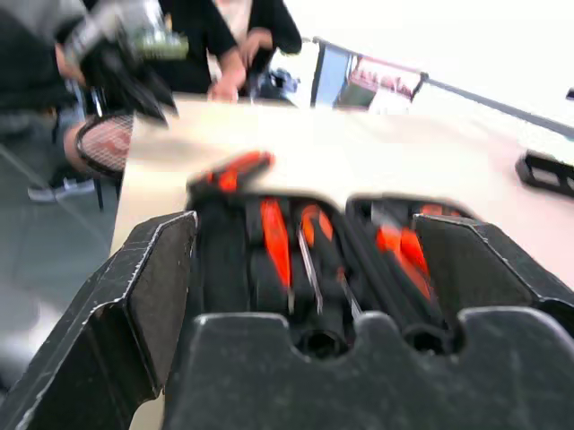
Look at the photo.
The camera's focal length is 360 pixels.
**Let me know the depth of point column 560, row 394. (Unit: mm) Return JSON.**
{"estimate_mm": 40}

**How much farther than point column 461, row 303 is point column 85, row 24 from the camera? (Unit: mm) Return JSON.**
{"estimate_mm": 292}

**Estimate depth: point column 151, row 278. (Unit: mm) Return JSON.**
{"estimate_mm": 66}

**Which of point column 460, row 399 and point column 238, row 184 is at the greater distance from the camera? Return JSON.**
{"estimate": "point column 238, row 184"}

